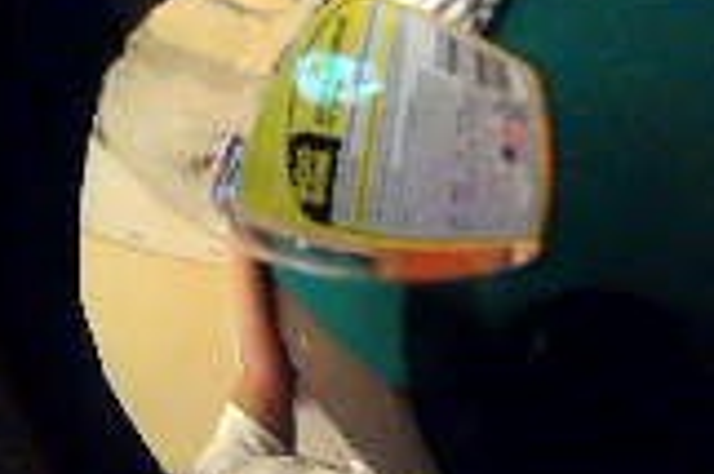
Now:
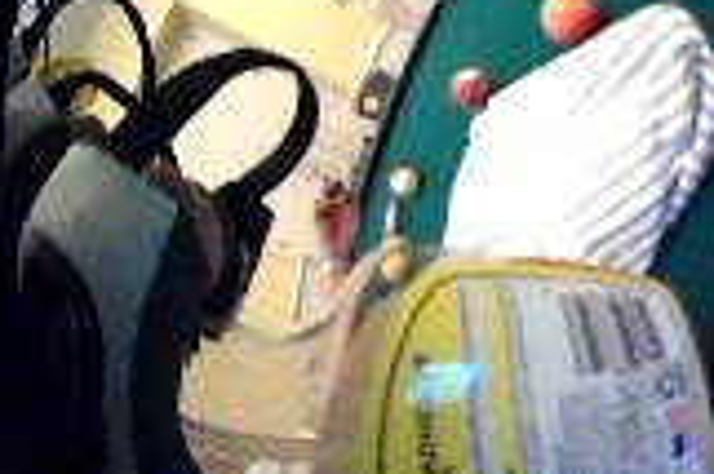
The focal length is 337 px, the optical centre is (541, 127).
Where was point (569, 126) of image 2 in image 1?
out of view
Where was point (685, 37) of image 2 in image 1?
out of view
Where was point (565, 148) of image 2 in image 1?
out of view
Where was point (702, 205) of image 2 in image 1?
out of view
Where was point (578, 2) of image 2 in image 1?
out of view
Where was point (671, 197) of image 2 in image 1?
out of view
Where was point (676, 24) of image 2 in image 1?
out of view
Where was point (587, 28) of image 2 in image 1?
out of view
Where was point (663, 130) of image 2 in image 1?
out of view
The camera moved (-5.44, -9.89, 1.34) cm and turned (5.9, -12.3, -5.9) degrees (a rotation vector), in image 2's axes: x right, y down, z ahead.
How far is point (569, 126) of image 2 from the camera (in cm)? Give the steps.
Match in image 1: out of view, so can't triangulate
Estimated depth ≈ 20.5 cm
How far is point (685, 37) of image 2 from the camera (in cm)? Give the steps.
Match in image 1: out of view, so can't triangulate
Estimated depth ≈ 14.8 cm
